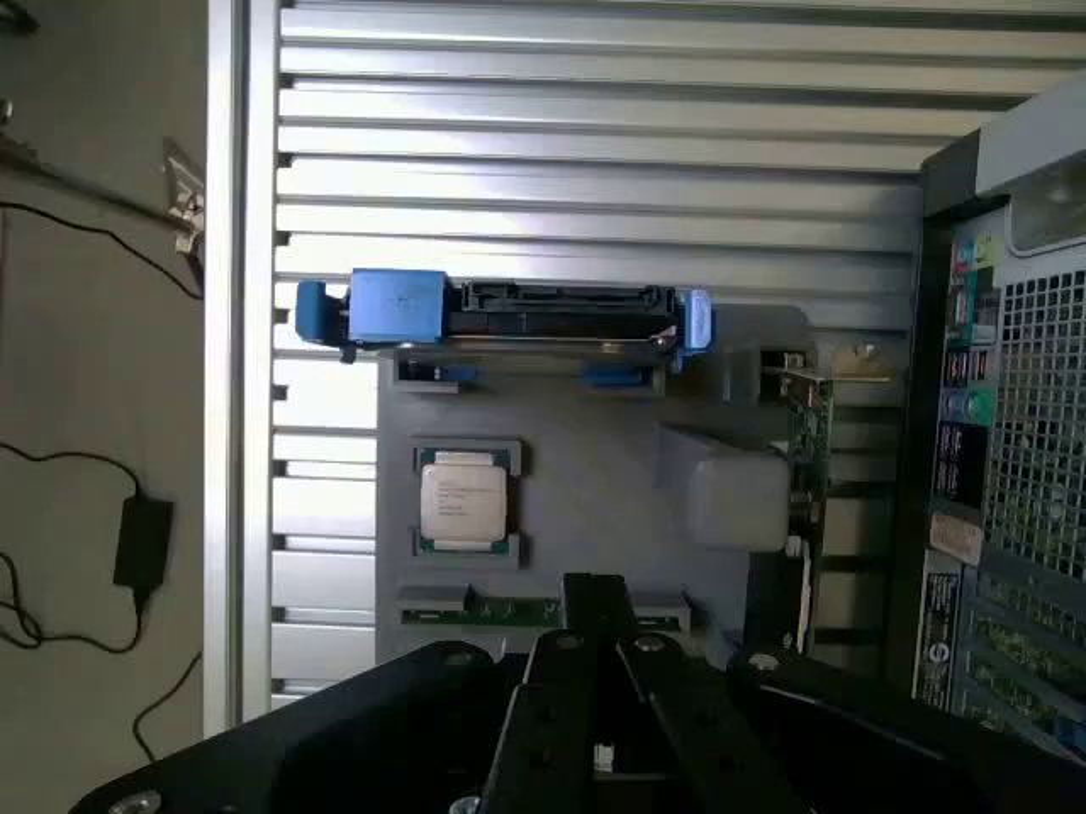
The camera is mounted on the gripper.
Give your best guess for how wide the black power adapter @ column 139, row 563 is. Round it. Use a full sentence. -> The black power adapter @ column 139, row 563 measures 9 cm across.
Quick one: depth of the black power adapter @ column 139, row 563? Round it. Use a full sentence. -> The black power adapter @ column 139, row 563 is at a depth of 126 cm.
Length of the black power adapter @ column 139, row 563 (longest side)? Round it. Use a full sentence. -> The actual length of the black power adapter @ column 139, row 563 is close to 21 cm.
